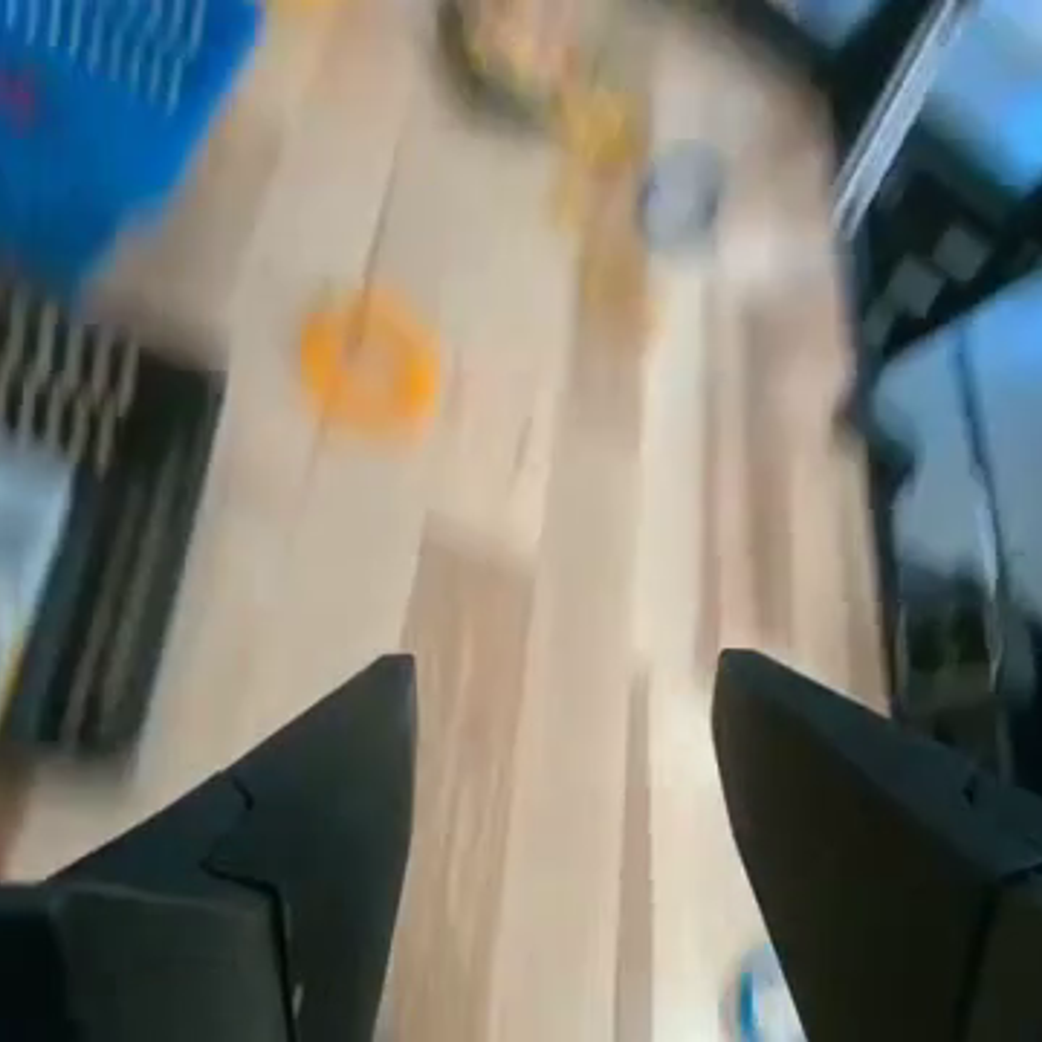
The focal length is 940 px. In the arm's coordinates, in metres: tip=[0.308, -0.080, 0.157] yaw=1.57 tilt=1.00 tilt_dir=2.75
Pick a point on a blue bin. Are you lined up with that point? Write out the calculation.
Blue bin: at (27, 105)
Where the gripper would land if lowered vertically: (197, 908)
Gap right in the picture ≈ -0.098 m
Gap up in the picture ≈ 0.236 m
Picture right, in the arm's axes = (cos(yaw), sin(yaw)) = (cos(1.57), sin(1.57)) = (0.001, 1.000)
Picture up, in the arm's axes = (-sin(yaw), cos(yaw)) = (-1.000, 0.001)
Move = gap right × picture right + gap up × picture up = -0.098 × (0.001, 1.000) + 0.236 × (-1.000, 0.001) = (-0.236, -0.098) m
Goal = tip + move = (0.308, -0.080) + (-0.236, -0.098) = (0.072, -0.178) m
Distance to move = √((-0.236)² + (-0.098)²) = 0.256 m
Lined up (within 0.02 m)? 0.256 ≥ 0.02, so no
